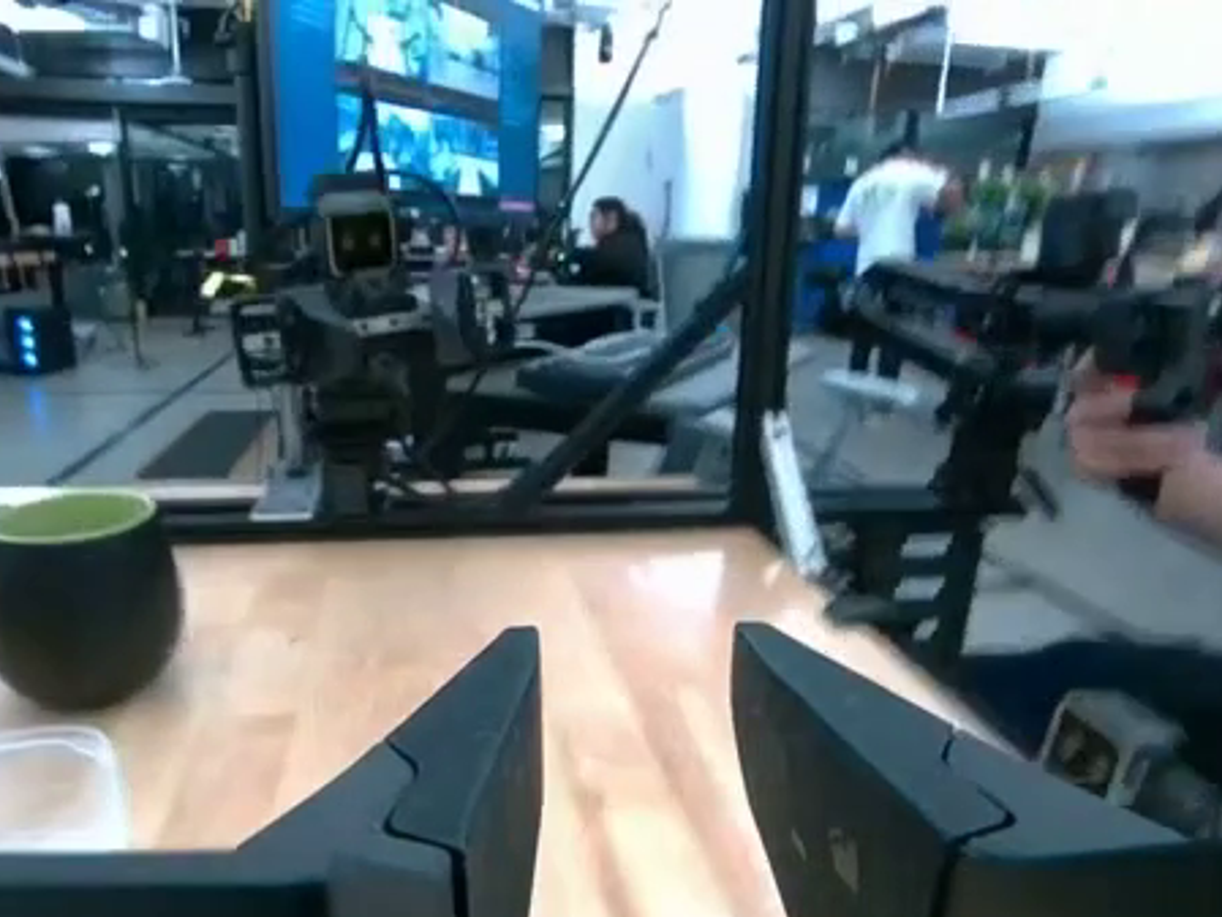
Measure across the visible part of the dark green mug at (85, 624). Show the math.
Real size: about 12.4 cm
Endpoints: (53, 491), (105, 706)
Apparent size = sqrt((105 - 53)^2 + (706 - 491)^2) = 221 px
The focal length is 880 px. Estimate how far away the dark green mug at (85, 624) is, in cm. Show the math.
Distance from the camera = focal length * real size / apparent size = 880 * 12.4 / 221 = 49.4 cm
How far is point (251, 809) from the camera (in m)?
0.406
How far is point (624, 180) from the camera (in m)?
4.235
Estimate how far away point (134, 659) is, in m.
0.481
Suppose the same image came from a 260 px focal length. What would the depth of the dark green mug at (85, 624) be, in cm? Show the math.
Distance from the camera = focal length * real size / apparent size = 260 * 12.4 / 221 = 14.6 cm
